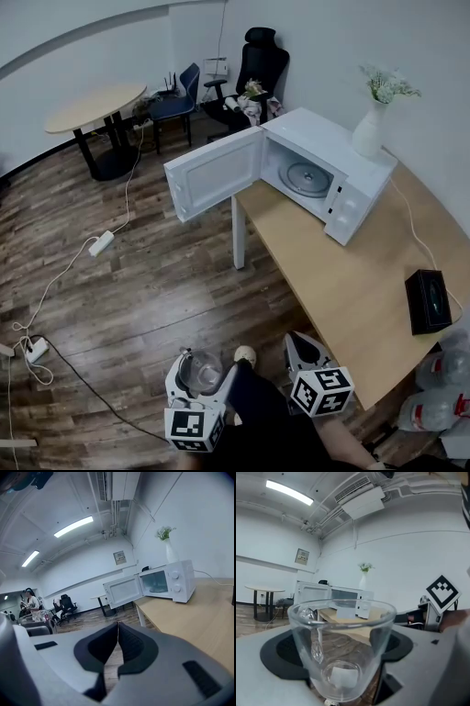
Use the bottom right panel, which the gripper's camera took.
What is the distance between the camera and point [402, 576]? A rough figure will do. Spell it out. one hundred twenty-one centimetres
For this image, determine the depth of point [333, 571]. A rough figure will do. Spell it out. two hundred twenty-two centimetres
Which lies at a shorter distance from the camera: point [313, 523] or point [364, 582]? point [364, 582]
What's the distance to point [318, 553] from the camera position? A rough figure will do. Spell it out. two hundred ninety-one centimetres
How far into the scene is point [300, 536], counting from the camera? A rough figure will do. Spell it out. two hundred thirteen centimetres
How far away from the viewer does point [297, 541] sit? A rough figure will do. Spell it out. two hundred eight centimetres
